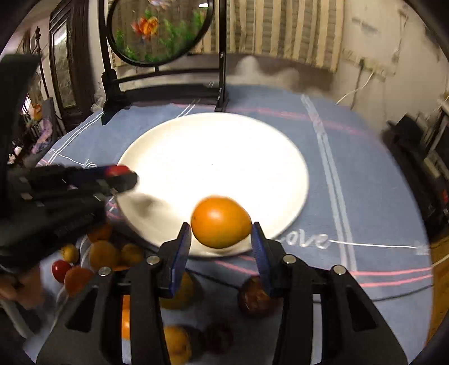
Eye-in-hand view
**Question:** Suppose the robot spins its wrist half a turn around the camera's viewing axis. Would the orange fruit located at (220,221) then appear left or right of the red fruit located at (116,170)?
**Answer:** left

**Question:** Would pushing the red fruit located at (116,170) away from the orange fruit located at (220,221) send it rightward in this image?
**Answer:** no

